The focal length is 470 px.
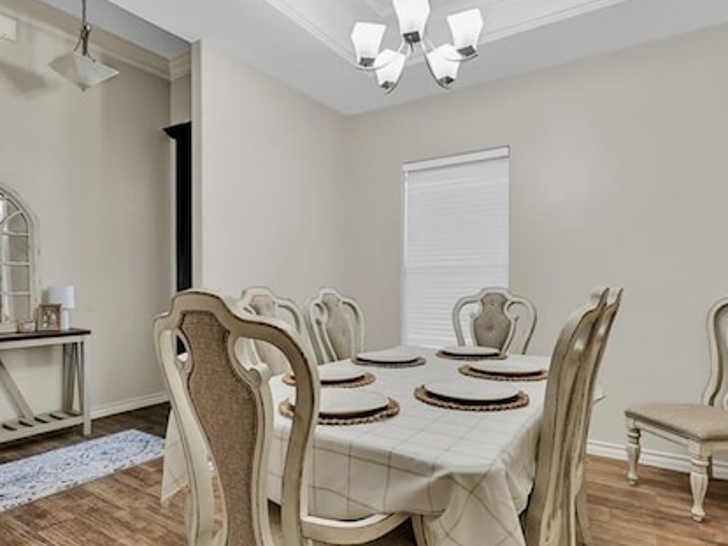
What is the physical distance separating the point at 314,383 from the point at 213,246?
241cm

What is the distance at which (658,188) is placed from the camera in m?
3.06

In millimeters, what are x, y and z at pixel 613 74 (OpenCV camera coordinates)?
(1633, -1307, 3225)

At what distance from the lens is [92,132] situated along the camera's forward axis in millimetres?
3852

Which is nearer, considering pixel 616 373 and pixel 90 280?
pixel 616 373

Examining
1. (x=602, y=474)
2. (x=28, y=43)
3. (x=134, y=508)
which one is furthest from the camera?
(x=28, y=43)

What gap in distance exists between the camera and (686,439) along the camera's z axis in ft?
7.74

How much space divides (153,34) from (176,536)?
3.59m

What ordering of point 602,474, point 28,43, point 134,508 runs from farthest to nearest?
point 28,43 > point 602,474 > point 134,508

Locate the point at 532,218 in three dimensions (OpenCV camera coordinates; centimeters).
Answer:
(120, -39, 347)

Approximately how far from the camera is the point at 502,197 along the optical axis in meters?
3.64

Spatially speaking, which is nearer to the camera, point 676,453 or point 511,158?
point 676,453

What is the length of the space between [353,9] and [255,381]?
3.05 metres

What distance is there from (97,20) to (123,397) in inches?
122

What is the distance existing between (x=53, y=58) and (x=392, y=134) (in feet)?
9.09

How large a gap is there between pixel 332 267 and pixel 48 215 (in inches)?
91.2

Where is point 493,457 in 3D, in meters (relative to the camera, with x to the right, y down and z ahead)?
(0.30, 0.44, 1.12)

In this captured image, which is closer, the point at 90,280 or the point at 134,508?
the point at 134,508

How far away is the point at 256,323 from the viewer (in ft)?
2.90

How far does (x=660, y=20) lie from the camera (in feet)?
9.48

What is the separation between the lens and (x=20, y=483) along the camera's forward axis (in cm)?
254

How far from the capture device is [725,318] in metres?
2.83

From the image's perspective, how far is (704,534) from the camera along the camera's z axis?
7.17 ft
